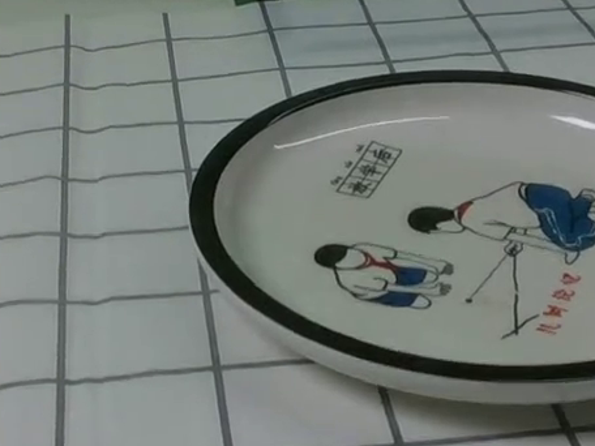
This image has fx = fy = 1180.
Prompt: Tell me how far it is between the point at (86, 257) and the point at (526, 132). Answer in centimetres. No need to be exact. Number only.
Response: 18

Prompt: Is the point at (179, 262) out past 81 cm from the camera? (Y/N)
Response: N.

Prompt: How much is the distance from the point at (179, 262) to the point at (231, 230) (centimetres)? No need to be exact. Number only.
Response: 2

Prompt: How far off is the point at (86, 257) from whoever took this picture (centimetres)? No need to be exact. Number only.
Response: 41

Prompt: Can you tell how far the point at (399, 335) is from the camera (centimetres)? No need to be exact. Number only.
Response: 36

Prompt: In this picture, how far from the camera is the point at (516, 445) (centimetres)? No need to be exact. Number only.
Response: 33

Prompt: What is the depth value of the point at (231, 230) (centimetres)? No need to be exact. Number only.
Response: 40

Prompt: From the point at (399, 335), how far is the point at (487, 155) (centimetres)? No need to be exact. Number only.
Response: 12

